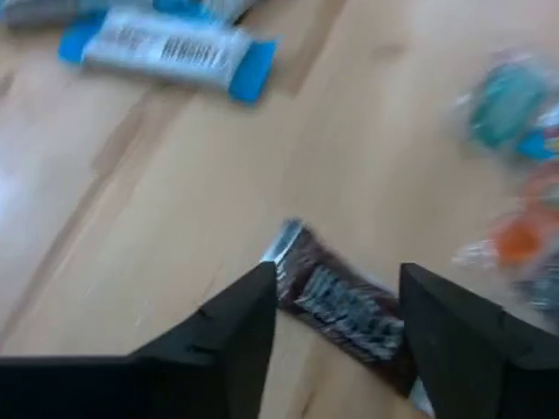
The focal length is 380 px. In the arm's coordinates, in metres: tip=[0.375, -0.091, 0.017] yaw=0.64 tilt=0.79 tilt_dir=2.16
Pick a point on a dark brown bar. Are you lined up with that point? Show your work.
Dark brown bar: pixel (342, 313)
Where the gripper would land if lowered straight down: (332, 295)
Offset right in the picture ≈ 0.004 m
Offset up in the picture ≈ -0.007 m
Picture right, in the arm's axes = (cos(yaw), sin(yaw)) = (cos(0.64), sin(0.64)) = (0.802, 0.597)
Picture up, in the arm's axes = (-sin(yaw), cos(yaw)) = (-0.597, 0.802)
Move = offset right × picture right + offset up × picture up = 0.004 × (0.802, 0.597) + (-0.007) × (-0.597, 0.802) = (0.007, -0.003) m
Goal = tip + move = (0.375, -0.091) + (0.007, -0.003) = (0.382, -0.094) m
Distance to move = √(0.007² + (-0.003)²) = 0.008 m
Lined up (within 0.02 m)? 0.008 < 0.02, so yes
